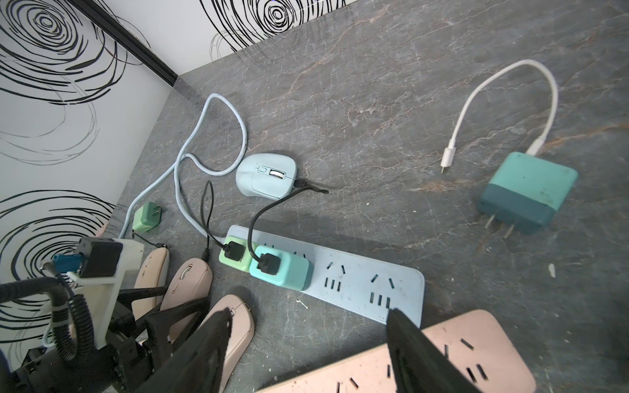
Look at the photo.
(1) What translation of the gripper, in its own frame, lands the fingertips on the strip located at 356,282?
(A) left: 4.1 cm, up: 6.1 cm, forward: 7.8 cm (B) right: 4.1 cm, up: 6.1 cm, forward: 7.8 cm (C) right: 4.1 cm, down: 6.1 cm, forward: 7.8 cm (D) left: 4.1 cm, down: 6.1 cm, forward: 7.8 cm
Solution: C
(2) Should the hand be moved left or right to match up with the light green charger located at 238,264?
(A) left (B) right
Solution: A
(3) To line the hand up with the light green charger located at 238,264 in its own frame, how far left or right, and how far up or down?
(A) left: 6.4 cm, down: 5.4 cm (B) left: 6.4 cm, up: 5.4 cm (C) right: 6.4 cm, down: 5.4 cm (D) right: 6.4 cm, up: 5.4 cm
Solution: A
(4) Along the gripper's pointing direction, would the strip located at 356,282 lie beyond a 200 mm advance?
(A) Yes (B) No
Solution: B
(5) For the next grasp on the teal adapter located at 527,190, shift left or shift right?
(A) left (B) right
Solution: B
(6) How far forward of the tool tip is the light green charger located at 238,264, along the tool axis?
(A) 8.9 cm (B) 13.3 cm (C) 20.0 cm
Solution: A
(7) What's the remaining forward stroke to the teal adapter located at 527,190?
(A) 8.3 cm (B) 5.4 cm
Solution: A
